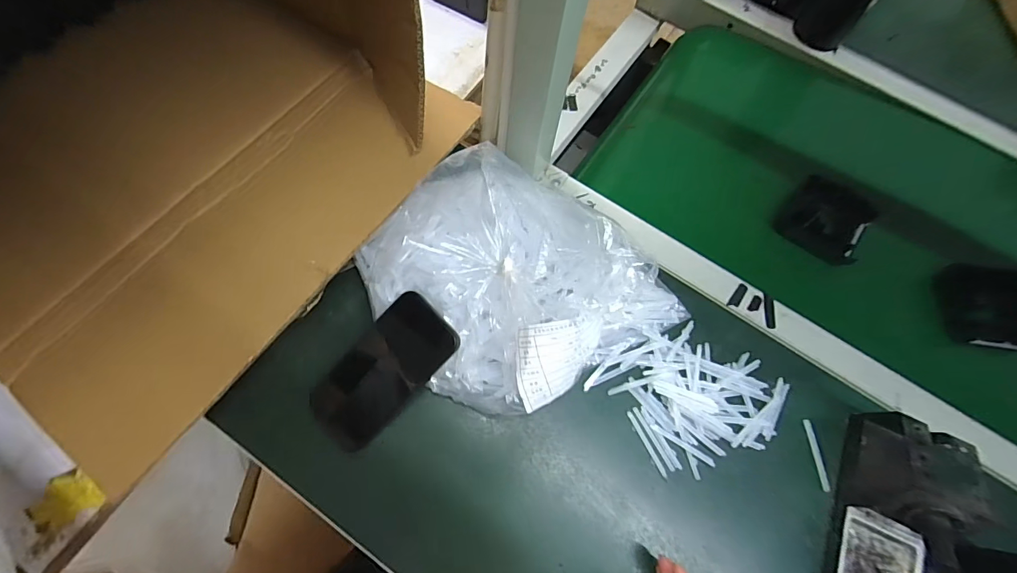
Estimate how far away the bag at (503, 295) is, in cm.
41.2
